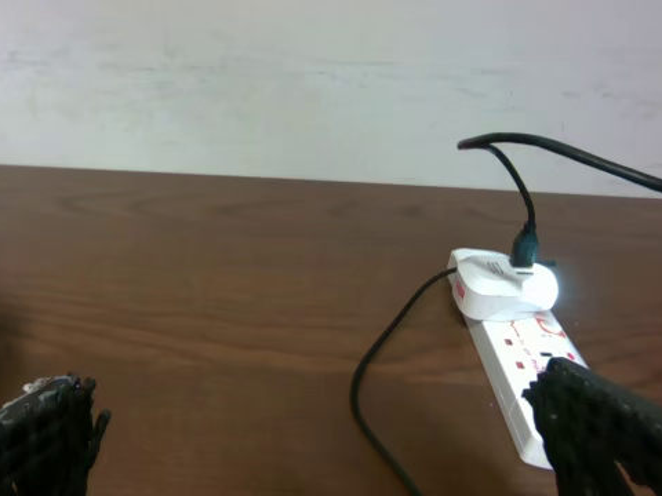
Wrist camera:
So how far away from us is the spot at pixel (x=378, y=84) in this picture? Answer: Roughly 54.1 centimeters
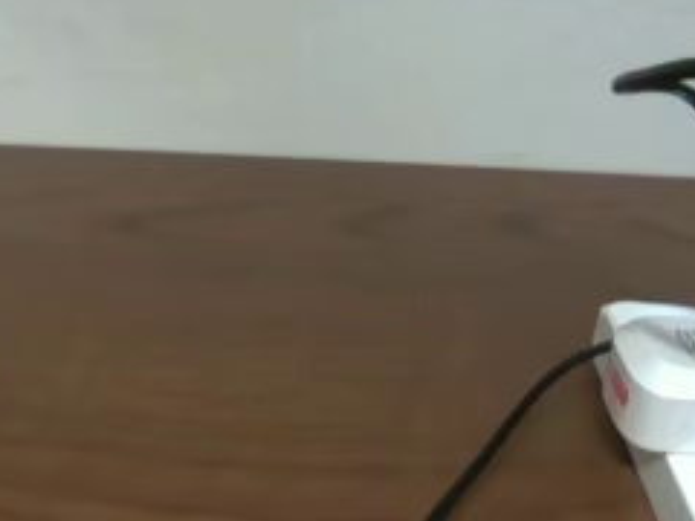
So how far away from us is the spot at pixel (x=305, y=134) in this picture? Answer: Roughly 59.9 centimeters
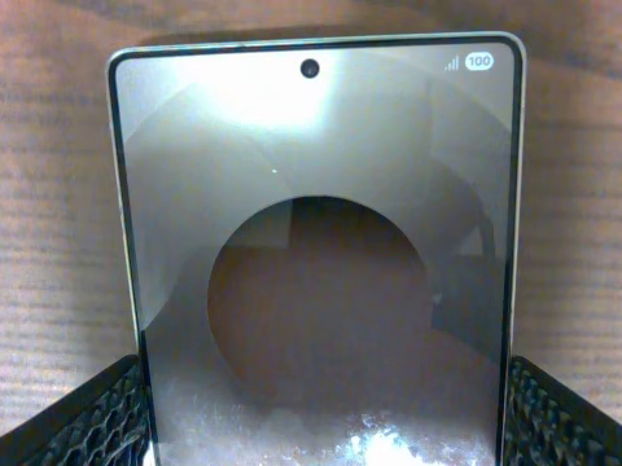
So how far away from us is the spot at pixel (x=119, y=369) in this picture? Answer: Roughly 8.3 centimeters
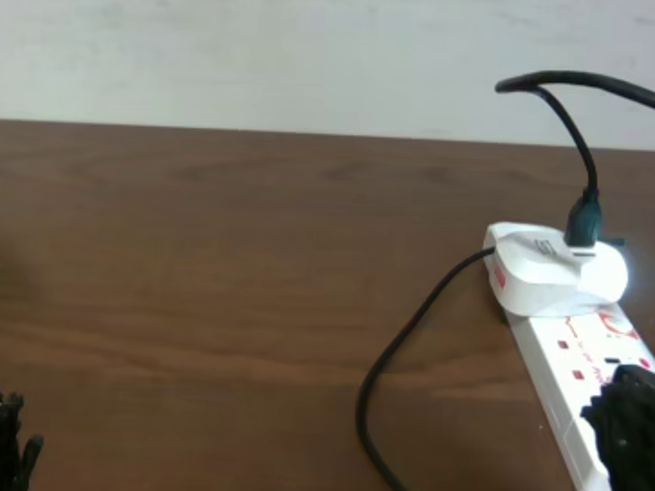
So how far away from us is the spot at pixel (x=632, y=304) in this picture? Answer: Roughly 39.6 centimeters
